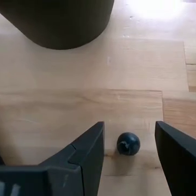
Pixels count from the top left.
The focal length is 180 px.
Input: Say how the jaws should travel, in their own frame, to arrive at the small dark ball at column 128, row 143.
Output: left by 0.002 m / down by 0.011 m / back by 0.001 m
